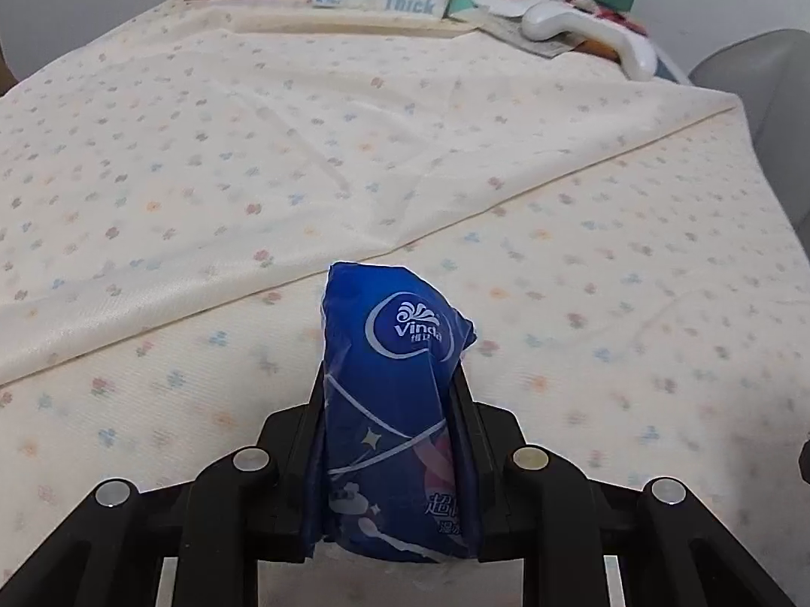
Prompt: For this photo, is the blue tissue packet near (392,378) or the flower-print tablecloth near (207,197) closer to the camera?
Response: the blue tissue packet

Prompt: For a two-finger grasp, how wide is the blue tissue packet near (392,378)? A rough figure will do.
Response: roughly 1 inch

